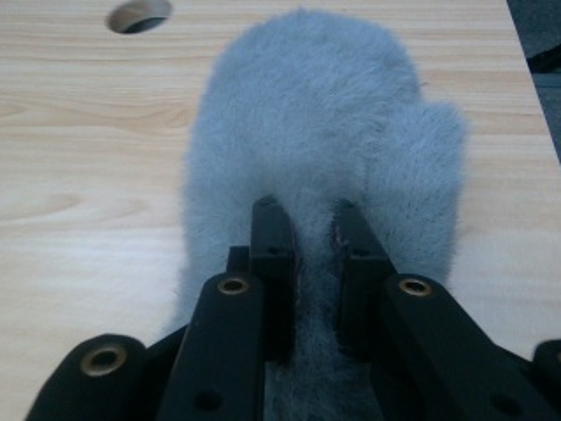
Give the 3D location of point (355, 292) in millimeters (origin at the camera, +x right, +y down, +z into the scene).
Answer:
(14, 16, 75)

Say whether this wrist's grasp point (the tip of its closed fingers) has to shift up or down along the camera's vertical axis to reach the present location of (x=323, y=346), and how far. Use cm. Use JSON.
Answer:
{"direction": "down", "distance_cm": 2.2}

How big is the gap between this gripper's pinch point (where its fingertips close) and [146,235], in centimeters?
9.0

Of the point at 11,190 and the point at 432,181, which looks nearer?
the point at 432,181

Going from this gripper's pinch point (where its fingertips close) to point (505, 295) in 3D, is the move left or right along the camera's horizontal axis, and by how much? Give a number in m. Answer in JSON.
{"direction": "right", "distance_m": 0.082}

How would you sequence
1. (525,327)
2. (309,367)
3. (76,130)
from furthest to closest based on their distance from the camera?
(76,130)
(525,327)
(309,367)

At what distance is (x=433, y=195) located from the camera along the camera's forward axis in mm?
104

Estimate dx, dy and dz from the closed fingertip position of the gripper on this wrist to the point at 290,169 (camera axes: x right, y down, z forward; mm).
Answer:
(-2, -17, -17)

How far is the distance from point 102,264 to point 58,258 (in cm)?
2.2

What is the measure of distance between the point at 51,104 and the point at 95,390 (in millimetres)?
235

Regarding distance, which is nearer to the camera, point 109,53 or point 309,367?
point 309,367

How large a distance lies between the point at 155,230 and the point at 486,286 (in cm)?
14.2

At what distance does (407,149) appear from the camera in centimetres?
11.0

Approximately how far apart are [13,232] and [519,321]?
223mm

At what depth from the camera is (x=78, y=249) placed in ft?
0.561

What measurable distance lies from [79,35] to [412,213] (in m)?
0.278

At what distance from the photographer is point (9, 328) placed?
152mm

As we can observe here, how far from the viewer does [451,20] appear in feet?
0.814

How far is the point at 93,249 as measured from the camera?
17.1cm

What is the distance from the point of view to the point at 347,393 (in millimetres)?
79

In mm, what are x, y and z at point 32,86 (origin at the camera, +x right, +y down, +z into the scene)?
(-162, -81, 241)

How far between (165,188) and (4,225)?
3.20 inches

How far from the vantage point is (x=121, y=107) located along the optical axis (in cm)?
22.3

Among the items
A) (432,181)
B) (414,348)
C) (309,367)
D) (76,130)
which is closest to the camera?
(414,348)

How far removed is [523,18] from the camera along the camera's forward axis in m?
1.178

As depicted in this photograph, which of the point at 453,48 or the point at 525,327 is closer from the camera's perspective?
the point at 525,327

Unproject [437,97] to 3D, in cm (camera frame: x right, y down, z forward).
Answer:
(8.5, -6.1, 21.0)
